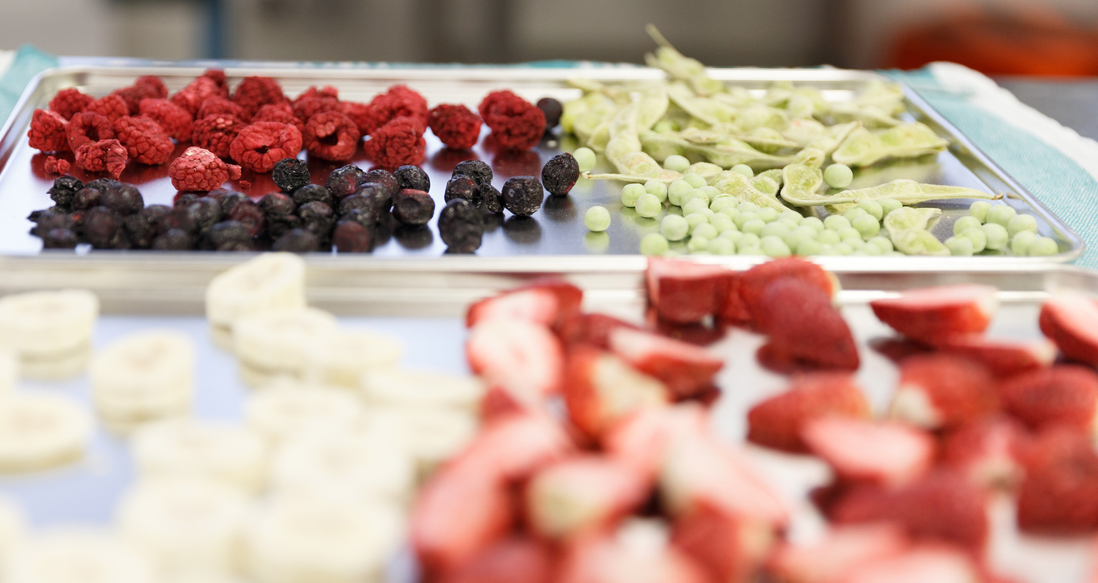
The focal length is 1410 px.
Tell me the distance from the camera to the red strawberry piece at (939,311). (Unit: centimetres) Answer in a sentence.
The estimated depth of the red strawberry piece at (939,311) from the camera is 35 centimetres.

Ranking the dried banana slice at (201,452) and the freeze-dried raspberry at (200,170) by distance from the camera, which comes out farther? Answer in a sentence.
Between the dried banana slice at (201,452) and the freeze-dried raspberry at (200,170), the one lying at greater depth is the freeze-dried raspberry.

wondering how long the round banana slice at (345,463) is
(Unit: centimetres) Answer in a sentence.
The overall length of the round banana slice at (345,463) works out to 3 centimetres.

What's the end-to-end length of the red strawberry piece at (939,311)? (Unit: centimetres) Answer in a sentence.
The object referred to as the red strawberry piece at (939,311) is roughly 3 centimetres long.

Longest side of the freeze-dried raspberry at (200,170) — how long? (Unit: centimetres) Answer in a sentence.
At its longest, the freeze-dried raspberry at (200,170) measures roughly 2 centimetres.

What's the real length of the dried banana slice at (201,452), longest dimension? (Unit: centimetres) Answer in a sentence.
Tip to tip, the dried banana slice at (201,452) measures about 3 centimetres.

